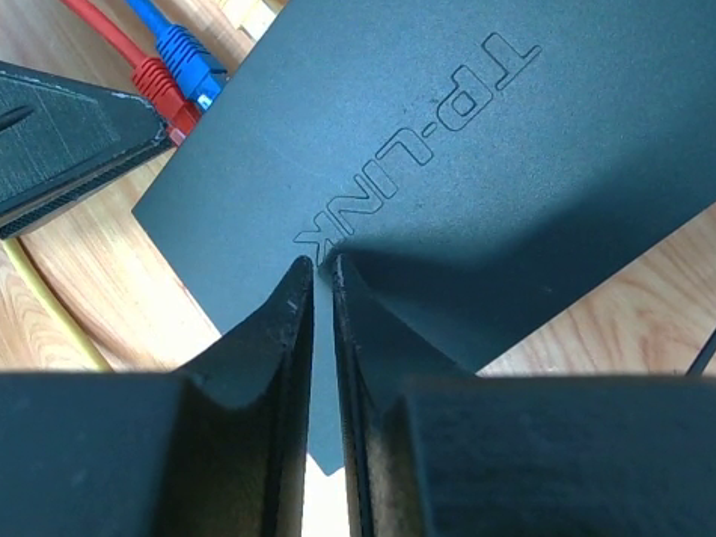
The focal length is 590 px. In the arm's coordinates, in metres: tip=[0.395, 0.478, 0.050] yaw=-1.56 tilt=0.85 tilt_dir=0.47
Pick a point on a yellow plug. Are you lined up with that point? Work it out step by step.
Yellow plug: at (249, 5)
Where the gripper would land if it went straight down: (325, 266)
Offset right in the picture ≈ -0.035 m
Offset up in the picture ≈ 0.071 m
Picture right, in the arm's axes = (cos(yaw), sin(yaw)) = (cos(-1.56), sin(-1.56)) = (0.011, -1.000)
Picture up, in the arm's axes = (-sin(yaw), cos(yaw)) = (1.000, 0.011)
Move = offset right × picture right + offset up × picture up = -0.035 × (0.011, -1.000) + 0.071 × (1.000, 0.011) = (0.071, 0.036) m
Target = tip + move = (0.395, 0.478) + (0.071, 0.036) = (0.466, 0.514) m
Distance to move = √(0.071² + 0.036²) = 0.080 m
Lined up (within 0.02 m)? 0.080 ≥ 0.02, so no
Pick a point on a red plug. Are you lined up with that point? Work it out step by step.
Red plug: at (156, 83)
Where the gripper would land if it went straight down: (325, 266)
Offset right in the picture ≈ -0.063 m
Offset up in the picture ≈ 0.049 m
Picture right, in the arm's axes = (cos(yaw), sin(yaw)) = (cos(-1.56), sin(-1.56)) = (0.011, -1.000)
Picture up, in the arm's axes = (-sin(yaw), cos(yaw)) = (1.000, 0.011)
Move = offset right × picture right + offset up × picture up = -0.063 × (0.011, -1.000) + 0.049 × (1.000, 0.011) = (0.048, 0.064) m
Target = tip + move = (0.395, 0.478) + (0.048, 0.064) = (0.443, 0.542) m
Distance to move = √(0.048² + 0.064²) = 0.080 m
Lined up (within 0.02 m)? 0.080 ≥ 0.02, so no
